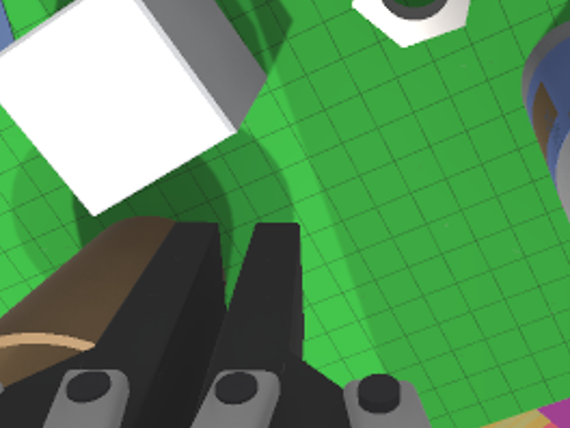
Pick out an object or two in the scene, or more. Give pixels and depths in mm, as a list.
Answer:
- cube (128, 81): 202 mm
- nut (439, 9): 213 mm

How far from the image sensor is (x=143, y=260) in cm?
24.4

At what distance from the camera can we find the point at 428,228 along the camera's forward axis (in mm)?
263

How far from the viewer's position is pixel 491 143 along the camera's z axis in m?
0.245

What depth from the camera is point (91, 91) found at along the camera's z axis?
205 millimetres
